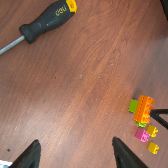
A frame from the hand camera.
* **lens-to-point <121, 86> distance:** 0.26 m
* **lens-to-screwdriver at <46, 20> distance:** 0.13 m
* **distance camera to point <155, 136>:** 0.39 m
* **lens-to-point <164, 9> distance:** 0.32 m
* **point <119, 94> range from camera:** 0.25 m
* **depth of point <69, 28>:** 0.17 m
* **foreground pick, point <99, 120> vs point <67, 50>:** Point <67, 50>
